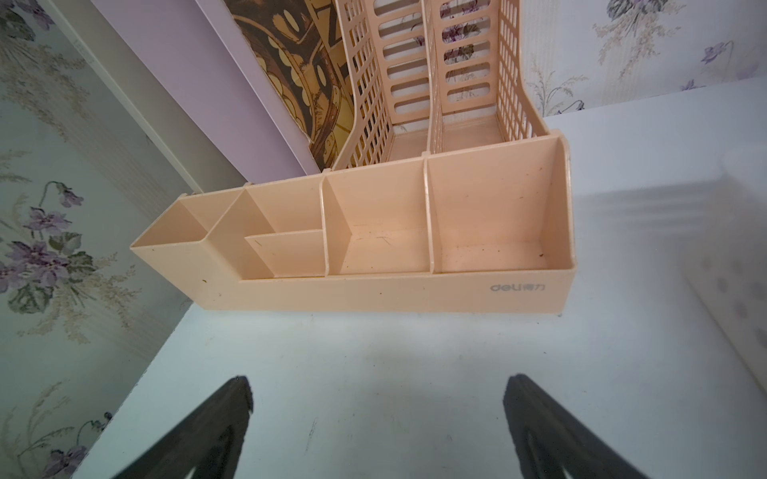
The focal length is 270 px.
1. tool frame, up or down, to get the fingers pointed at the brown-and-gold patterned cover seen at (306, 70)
Up.
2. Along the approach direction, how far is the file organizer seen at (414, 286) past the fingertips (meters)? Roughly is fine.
Around 0.09 m.
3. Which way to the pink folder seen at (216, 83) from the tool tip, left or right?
Left.
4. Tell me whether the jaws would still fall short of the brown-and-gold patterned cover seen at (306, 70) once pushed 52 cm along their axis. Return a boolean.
False
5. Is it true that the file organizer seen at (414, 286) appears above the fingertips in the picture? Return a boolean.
True.
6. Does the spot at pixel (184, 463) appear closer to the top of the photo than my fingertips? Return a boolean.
False.
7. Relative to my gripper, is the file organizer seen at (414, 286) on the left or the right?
Right.
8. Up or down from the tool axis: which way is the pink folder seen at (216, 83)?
Up.
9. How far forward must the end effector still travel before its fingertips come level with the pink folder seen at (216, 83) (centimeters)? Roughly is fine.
Around 16 cm.
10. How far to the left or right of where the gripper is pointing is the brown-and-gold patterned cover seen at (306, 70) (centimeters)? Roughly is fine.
7 cm to the left.
